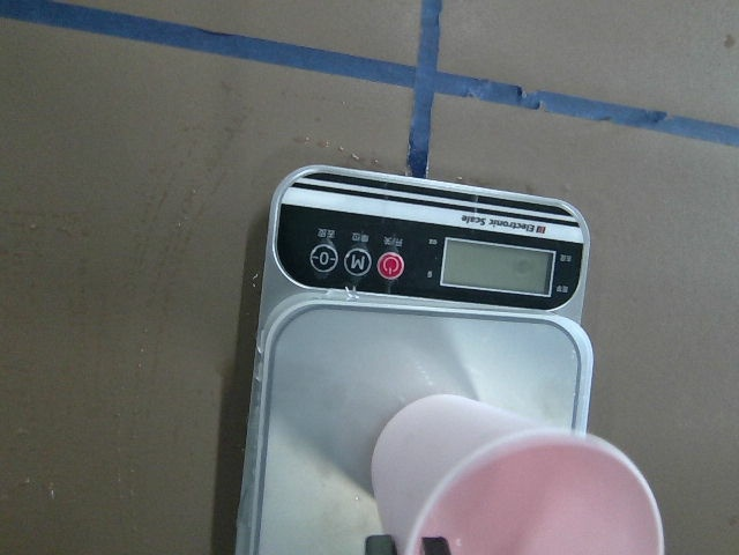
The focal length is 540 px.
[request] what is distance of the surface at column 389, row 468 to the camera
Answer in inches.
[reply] 7.9 inches
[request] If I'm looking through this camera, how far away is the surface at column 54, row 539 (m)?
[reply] 0.226 meters
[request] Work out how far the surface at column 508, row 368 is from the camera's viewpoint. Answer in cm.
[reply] 23.2 centimeters
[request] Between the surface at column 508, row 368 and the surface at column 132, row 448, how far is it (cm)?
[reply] 16.6 centimeters
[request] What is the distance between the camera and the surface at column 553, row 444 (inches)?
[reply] 7.5 inches
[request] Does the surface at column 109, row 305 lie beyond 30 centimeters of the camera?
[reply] No
